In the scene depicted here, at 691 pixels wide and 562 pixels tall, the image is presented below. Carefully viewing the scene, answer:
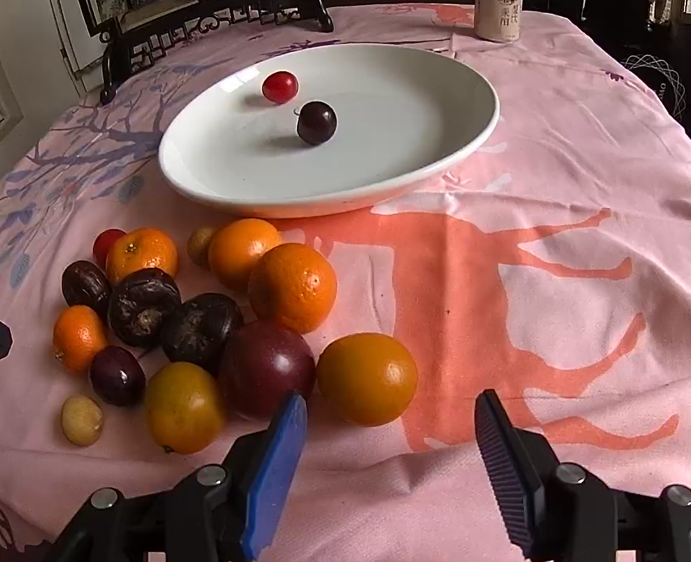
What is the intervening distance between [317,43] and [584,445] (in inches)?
21.18

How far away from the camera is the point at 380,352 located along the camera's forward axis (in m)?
0.14

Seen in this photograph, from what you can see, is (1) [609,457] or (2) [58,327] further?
(2) [58,327]

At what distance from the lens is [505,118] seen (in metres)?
0.28

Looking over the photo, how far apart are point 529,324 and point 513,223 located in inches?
2.74

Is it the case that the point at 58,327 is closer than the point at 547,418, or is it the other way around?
the point at 547,418

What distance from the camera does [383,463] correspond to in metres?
0.13

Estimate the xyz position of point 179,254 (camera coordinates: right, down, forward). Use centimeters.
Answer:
(-10.5, -1.8, 23.2)

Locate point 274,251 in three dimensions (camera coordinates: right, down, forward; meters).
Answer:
(-0.032, -0.013, 0.173)

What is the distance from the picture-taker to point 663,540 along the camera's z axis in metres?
0.04

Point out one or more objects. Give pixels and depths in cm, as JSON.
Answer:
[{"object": "dark cherry", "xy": [315, 123], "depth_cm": 26.3}, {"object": "plum", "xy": [266, 368], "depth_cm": 13.9}, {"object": "red cherry tomato", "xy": [279, 87], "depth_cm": 31.3}, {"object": "white oval plate", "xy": [448, 139], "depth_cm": 25.9}, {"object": "drink can", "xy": [500, 8], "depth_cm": 39.6}, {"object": "orange", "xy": [366, 379], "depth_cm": 13.5}]

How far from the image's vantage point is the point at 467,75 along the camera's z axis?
0.28 metres

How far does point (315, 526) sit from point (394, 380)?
0.206 ft

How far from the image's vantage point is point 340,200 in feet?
0.64

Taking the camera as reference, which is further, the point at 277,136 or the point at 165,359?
the point at 277,136

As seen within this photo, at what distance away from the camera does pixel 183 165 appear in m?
0.26

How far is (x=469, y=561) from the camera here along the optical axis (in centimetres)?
10.4

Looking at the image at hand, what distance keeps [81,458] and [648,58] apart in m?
1.46
